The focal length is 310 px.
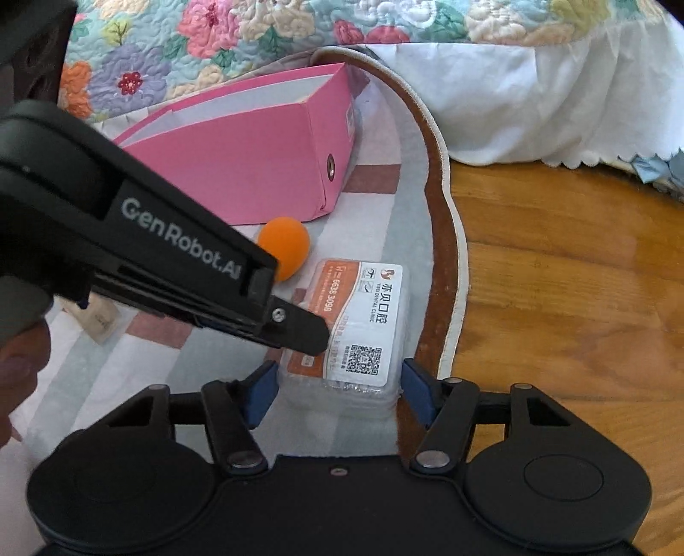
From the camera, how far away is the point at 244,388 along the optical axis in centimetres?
9.9

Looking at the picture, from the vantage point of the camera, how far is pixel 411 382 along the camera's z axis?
0.117 m

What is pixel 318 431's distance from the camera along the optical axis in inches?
6.00

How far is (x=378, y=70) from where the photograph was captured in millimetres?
311

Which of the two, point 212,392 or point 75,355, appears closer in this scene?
point 212,392

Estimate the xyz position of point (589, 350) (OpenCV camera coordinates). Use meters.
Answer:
(0.169, 0.037, 0.163)

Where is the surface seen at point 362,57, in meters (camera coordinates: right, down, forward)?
(0.030, -0.290, 0.309)

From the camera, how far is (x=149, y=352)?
0.651 ft

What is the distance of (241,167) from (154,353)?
16.1 centimetres

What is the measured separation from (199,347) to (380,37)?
373mm

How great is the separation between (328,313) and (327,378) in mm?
33

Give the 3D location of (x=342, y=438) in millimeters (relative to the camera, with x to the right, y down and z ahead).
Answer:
(2, 72, 149)

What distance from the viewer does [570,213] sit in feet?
0.865

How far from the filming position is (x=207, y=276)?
0.060 m

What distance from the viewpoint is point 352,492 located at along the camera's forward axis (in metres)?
0.050

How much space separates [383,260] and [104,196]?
206mm

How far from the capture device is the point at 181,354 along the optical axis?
7.66 inches

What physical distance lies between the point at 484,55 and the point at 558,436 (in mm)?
351

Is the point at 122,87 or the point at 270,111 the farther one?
the point at 122,87

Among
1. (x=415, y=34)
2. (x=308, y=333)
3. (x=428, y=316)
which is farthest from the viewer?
(x=415, y=34)

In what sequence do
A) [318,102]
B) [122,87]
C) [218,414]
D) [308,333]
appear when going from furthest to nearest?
1. [122,87]
2. [318,102]
3. [308,333]
4. [218,414]

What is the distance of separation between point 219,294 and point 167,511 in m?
0.044

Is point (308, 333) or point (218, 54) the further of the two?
point (218, 54)
